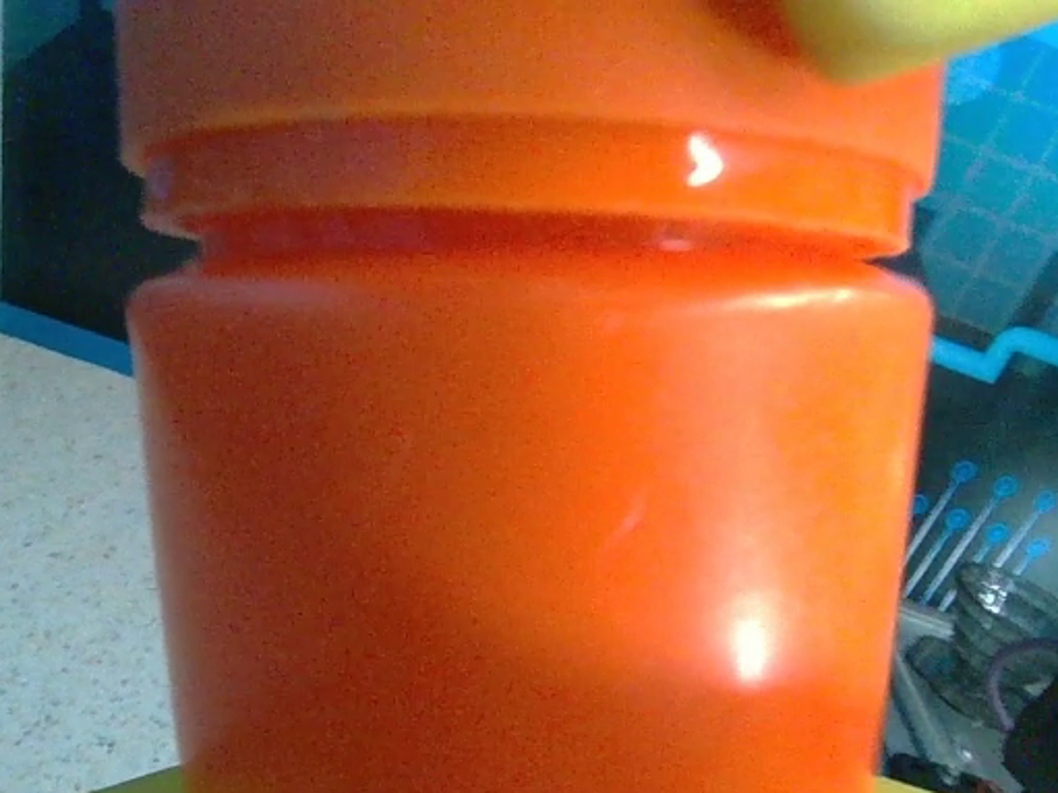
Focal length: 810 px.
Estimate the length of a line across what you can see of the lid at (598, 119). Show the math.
True size ≈ 5.2 cm
Endpoints: (122, 105), (937, 129)
Apparent size = √((937 − 122)² + (129 − 105)²) = 815 px
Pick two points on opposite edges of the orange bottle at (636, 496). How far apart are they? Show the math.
True size ≈ 5.1 cm
Endpoints: (154, 496), (907, 496)
Apparent size = 907 − 154 = 753 px
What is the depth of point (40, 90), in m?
0.579
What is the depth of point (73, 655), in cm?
37.7
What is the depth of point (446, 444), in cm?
4.5
